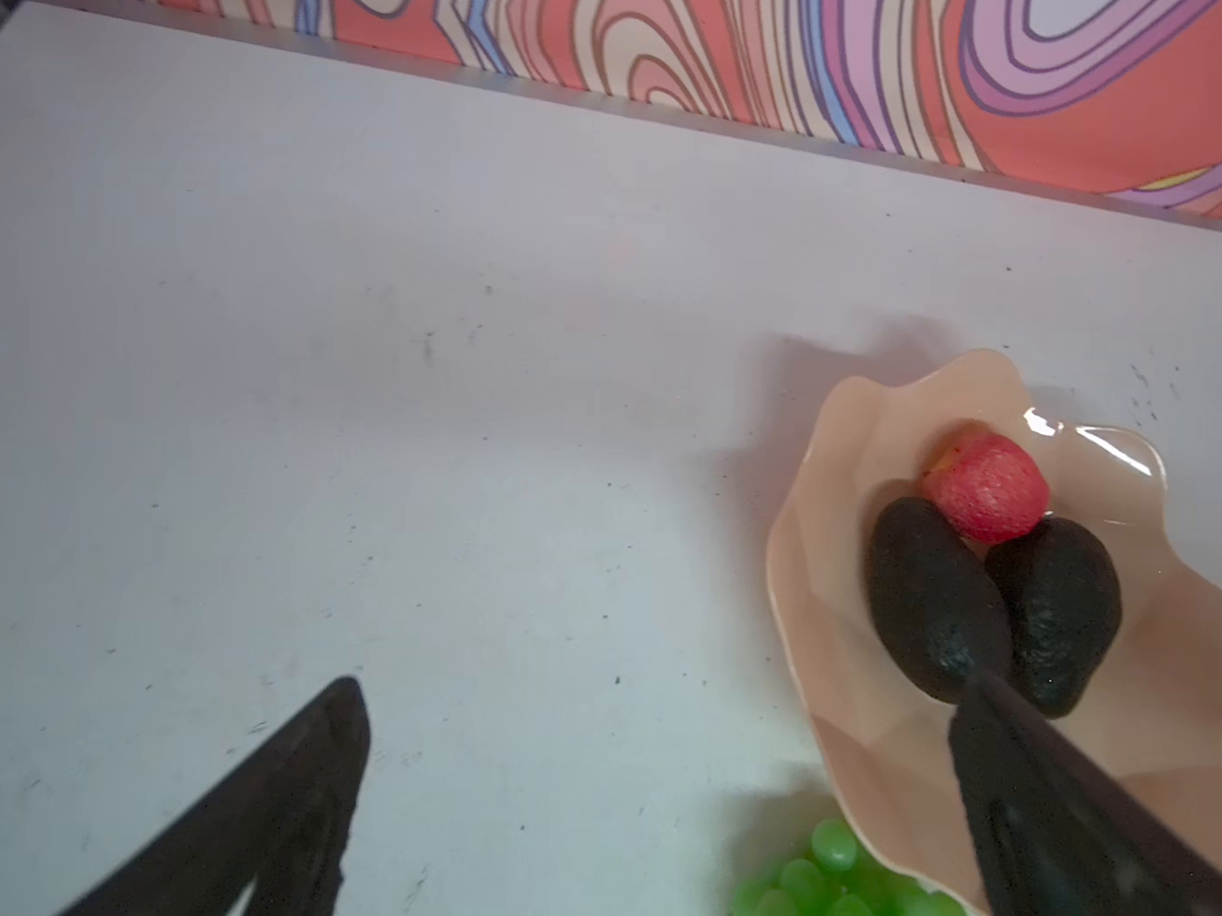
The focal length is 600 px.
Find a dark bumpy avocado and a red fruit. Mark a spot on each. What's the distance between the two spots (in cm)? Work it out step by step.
Dark bumpy avocado: pixel (935, 604), depth ≈ 28.6 cm
Red fruit: pixel (984, 481), depth ≈ 30.7 cm
Offset in the image plane ≈ 6.2 cm
Depth offset = 30.7 - 28.6 = 2.1 cm
Total distance = √(offset in the image plane² + depth offset²) = √(6.2² + 2.1²) = 6.5 cm
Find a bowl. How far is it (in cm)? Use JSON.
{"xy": [1187, 664], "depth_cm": 30.8}
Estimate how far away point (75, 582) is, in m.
0.274
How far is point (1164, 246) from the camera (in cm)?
51.3
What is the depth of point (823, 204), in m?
0.462
